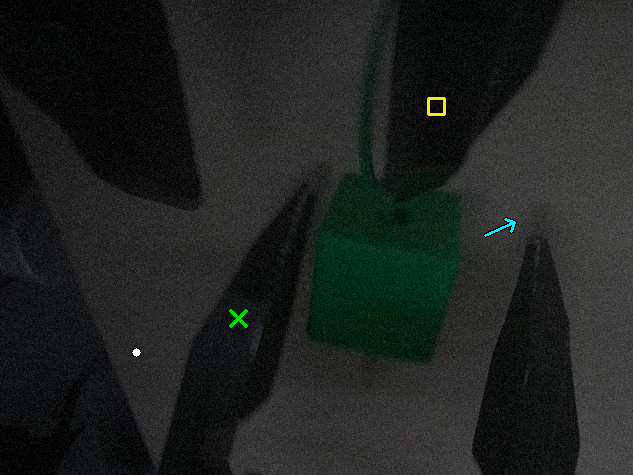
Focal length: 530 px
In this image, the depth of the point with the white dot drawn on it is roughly 0.174 m.
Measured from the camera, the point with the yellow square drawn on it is 0.064 m away.
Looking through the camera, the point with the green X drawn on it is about 0.103 m away.
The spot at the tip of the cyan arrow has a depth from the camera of 0.118 m.
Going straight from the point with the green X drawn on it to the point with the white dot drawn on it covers 0.086 m.
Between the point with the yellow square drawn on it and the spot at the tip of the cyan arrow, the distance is 0.063 m.
